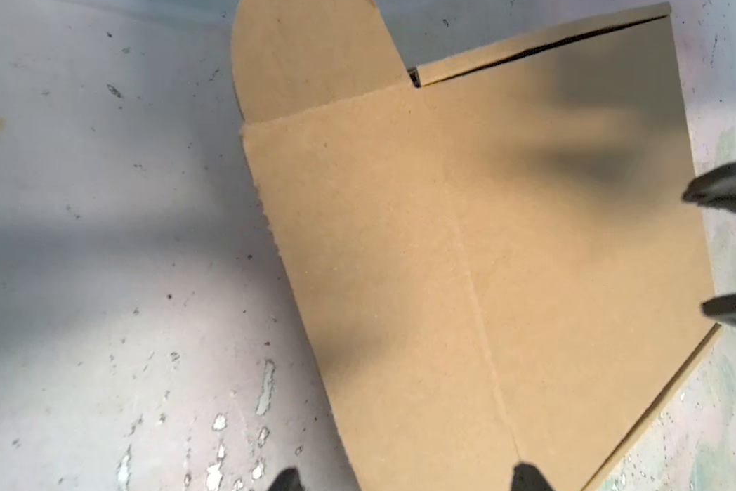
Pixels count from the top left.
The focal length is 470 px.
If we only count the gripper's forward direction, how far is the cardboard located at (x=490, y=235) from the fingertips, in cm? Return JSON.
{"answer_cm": 6.8}
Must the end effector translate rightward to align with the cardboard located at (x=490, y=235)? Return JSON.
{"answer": true}
